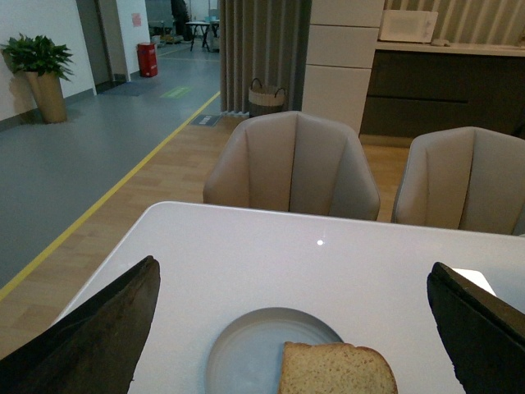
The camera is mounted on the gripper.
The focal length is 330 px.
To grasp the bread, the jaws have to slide right.
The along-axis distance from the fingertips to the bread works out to 17.3 centimeters.
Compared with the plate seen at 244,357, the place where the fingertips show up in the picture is higher.
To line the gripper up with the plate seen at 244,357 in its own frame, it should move 3.3 centimeters to the left and 34.6 centimeters down.
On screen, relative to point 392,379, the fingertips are higher.
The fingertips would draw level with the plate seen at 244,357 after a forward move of 20.8 centimeters.
